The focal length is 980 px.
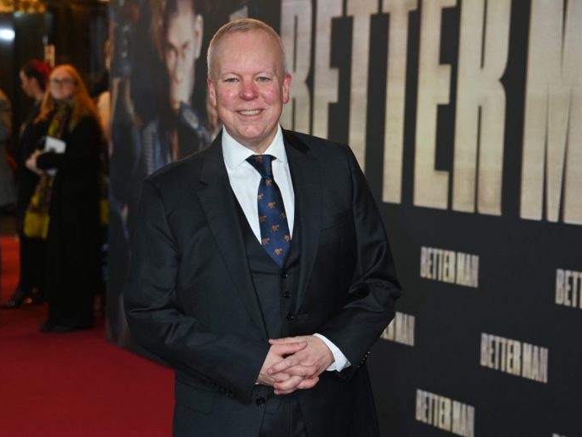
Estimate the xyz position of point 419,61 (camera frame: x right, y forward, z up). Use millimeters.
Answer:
(505, 3851, 616)

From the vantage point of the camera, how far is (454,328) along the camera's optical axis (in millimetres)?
3800

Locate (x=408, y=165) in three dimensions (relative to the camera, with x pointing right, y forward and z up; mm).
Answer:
(471, 3955, 212)

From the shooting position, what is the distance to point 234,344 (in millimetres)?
2012

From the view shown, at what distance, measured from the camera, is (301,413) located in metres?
2.10

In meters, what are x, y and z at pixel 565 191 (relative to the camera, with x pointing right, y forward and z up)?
(0.92, 3.29, 0.09)

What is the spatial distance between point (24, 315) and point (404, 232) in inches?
165

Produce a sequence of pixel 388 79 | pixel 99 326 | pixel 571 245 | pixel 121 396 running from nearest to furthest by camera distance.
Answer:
1. pixel 571 245
2. pixel 388 79
3. pixel 121 396
4. pixel 99 326

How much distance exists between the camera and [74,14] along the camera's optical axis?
12.5 meters

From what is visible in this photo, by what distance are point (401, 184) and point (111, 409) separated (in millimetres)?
1955

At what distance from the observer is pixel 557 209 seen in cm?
333

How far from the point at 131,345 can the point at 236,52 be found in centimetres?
434

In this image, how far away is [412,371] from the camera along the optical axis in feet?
13.1

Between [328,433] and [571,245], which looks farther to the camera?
[571,245]

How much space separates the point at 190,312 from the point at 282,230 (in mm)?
264

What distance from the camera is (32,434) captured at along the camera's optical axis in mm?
4525

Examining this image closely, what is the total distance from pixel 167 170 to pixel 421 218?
1.93 metres

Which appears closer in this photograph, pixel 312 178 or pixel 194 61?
pixel 312 178

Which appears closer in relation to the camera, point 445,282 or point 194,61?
point 445,282

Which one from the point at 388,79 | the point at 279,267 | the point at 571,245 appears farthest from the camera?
the point at 388,79

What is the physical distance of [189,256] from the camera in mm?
2085

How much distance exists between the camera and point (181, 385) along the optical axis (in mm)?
2171

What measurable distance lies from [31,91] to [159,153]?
7.23 ft
